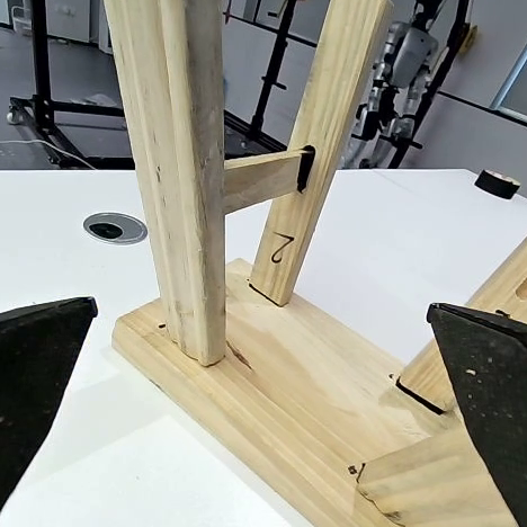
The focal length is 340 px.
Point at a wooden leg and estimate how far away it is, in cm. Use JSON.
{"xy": [358, 14], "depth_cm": 19.3}
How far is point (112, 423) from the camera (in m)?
0.194
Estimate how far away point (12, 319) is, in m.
0.069
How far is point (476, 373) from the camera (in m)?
0.076
